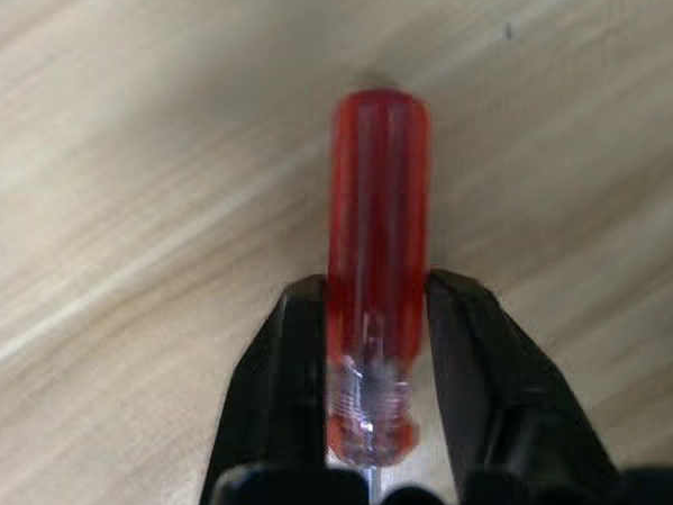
* **measured depth of the screwdriver located at (378, 260):** 3.7 inches
* **estimated 3D distance, the screwdriver located at (378, 260) to point (582, 292):** 2.2 inches
* **camera range to point (407, 219):** 3.7 inches
